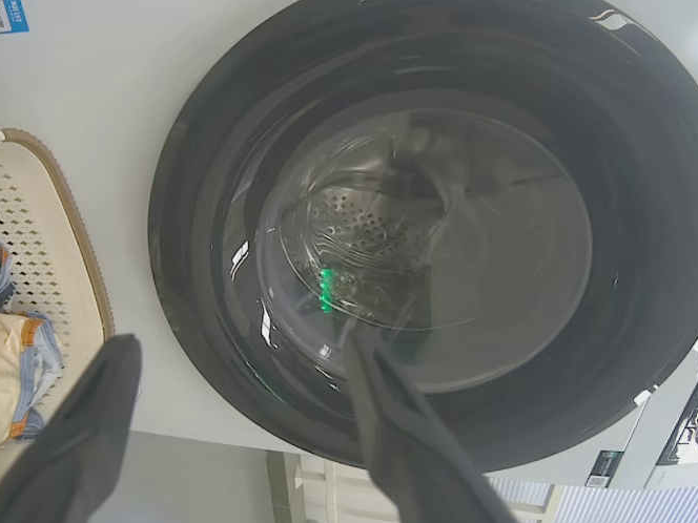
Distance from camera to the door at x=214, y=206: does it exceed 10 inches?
Yes

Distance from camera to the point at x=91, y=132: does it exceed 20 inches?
No

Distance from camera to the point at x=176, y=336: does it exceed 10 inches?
Yes

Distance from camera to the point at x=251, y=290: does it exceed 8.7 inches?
Yes

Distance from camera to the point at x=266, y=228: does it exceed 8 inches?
Yes

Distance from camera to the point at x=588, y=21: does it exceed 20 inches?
No

